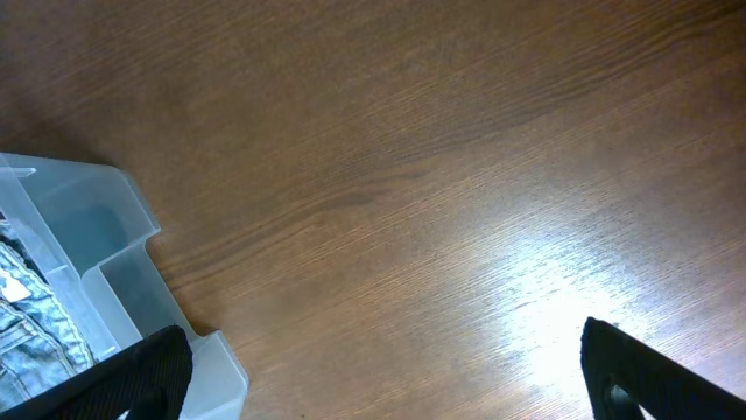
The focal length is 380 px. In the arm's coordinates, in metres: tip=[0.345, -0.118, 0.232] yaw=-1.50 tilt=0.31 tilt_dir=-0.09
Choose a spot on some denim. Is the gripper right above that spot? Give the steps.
Denim: pixel (44, 351)
Going straight down, the gripper lands at: (357, 216)
Gap right in the picture ≈ -0.201 m
Gap up in the picture ≈ -0.073 m
Picture right, in the arm's axes = (cos(yaw), sin(yaw)) = (cos(-1.50), sin(-1.50)) = (0.071, -0.997)
Picture up, in the arm's axes = (-sin(yaw), cos(yaw)) = (0.997, 0.071)
Move = gap right × picture right + gap up × picture up = -0.201 × (0.071, -0.997) + (-0.073) × (0.997, 0.071) = (-0.087, 0.195) m
New position = tip + move = (0.345, -0.118) + (-0.087, 0.195) = (0.258, 0.077) m
Distance to move = √((-0.087)² + 0.195²) = 0.214 m
Lined up (within 0.02 m)? 0.214 ≥ 0.02, so no
